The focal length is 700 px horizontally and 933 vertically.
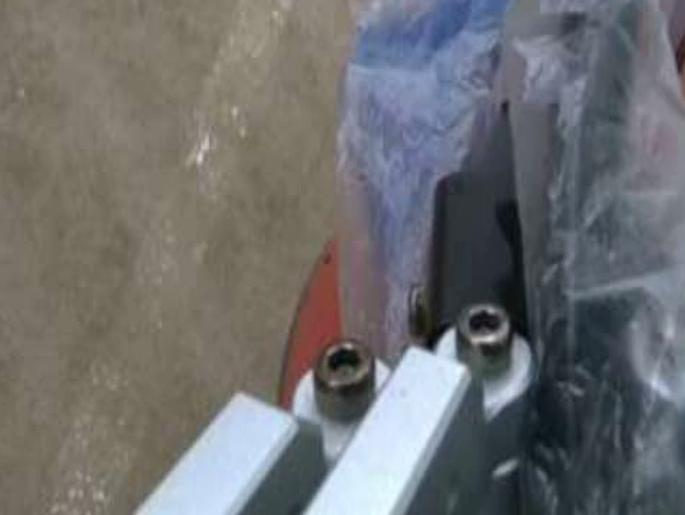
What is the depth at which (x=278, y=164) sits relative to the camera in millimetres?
550

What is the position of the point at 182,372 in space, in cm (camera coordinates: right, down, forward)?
(-10.0, 5.4, 48.7)

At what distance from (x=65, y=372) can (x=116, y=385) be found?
0.031 m

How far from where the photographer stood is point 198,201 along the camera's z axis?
1.746 feet

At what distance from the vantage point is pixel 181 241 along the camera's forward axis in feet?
1.704

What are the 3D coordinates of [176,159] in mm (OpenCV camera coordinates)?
(-120, -56, 543)

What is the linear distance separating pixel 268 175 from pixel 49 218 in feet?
0.484

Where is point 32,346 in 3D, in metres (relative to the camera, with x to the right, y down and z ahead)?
(-0.191, 0.039, 0.485)

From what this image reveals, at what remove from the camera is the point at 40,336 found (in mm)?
487

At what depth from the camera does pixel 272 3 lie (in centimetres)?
60.6

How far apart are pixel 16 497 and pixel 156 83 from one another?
0.237 metres

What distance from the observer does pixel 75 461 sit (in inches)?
18.20

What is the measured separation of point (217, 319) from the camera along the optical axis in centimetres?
50.1

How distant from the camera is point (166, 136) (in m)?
0.550

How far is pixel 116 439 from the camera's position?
46.9 centimetres
